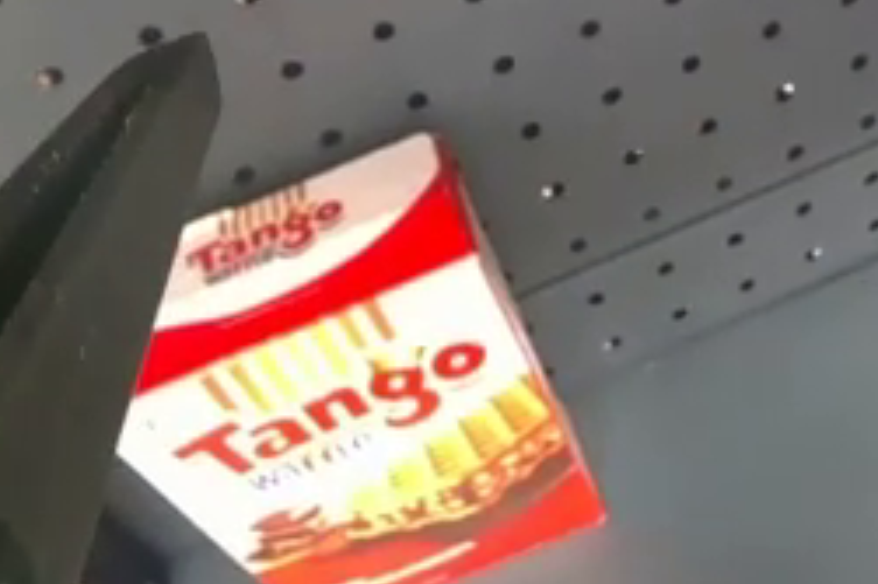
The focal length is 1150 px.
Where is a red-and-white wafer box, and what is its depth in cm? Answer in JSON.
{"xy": [348, 428], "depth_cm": 29.5}
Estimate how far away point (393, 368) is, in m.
0.29
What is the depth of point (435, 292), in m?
0.27
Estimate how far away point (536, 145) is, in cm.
33.2
